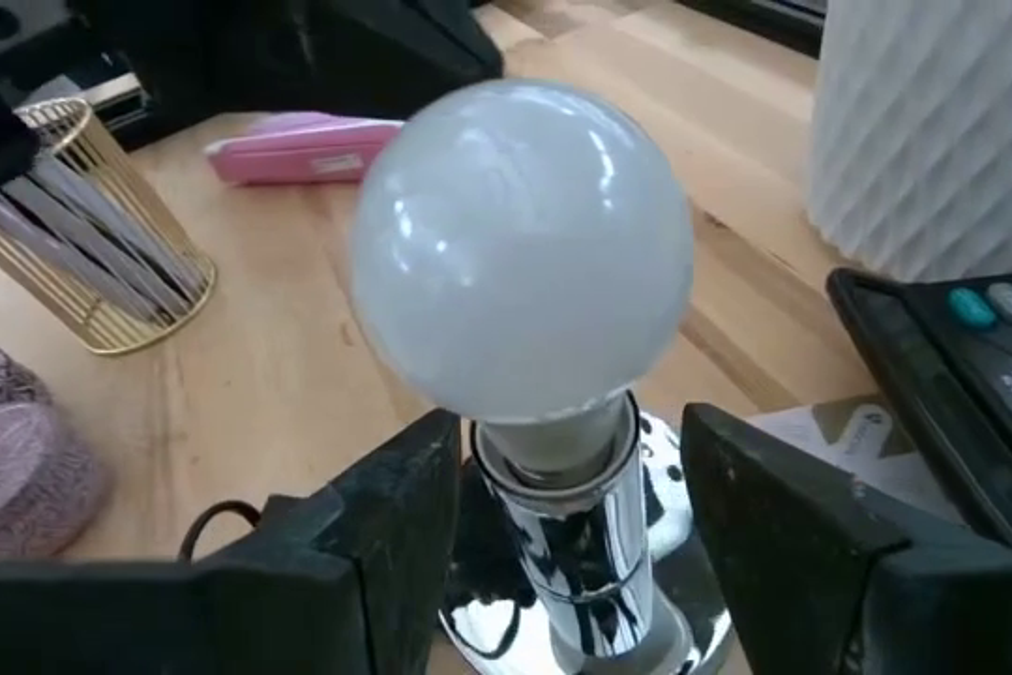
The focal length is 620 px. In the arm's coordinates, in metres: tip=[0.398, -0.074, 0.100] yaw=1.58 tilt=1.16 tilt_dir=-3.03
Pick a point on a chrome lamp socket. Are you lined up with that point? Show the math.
Chrome lamp socket: pixel (566, 535)
Spot straight below the gripper: (577, 443)
Gap right in the picture ≈ -0.006 m
Gap up in the picture ≈ -0.007 m
Picture right, in the arm's axes = (cos(yaw), sin(yaw)) = (cos(1.58), sin(1.58)) = (-0.009, 1.000)
Picture up, in the arm's axes = (-sin(yaw), cos(yaw)) = (-1.000, -0.009)
Move = gap right × picture right + gap up × picture up = -0.006 × (-0.009, 1.000) + (-0.007) × (-1.000, -0.009) = (0.007, -0.006) m
Target = tip + move = (0.398, -0.074) + (0.007, -0.006) = (0.405, -0.080) m
Length of the move = √(0.007² + (-0.006)²) = 0.009 m
Lined up (within 0.02 m)? 0.009 < 0.02, so yes
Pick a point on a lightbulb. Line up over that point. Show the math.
Lightbulb: pixel (521, 244)
Spot straight below the gripper: (577, 443)
Gap right in the picture ≈ 0.001 m
Gap up in the picture ≈ -0.004 m
Picture right, in the arm's axes = (cos(yaw), sin(yaw)) = (cos(1.58), sin(1.58)) = (-0.009, 1.000)
Picture up, in the arm's axes = (-sin(yaw), cos(yaw)) = (-1.000, -0.009)
Move = gap right × picture right + gap up × picture up = 0.001 × (-0.009, 1.000) + (-0.004) × (-1.000, -0.009) = (0.004, 0.001) m
Target = tip + move = (0.398, -0.074) + (0.004, 0.001) = (0.402, -0.073) m
Length of the move = √(0.004² + 0.001²) = 0.004 m
Lined up before moving (within 0.02 m)? 0.004 < 0.02, so yes
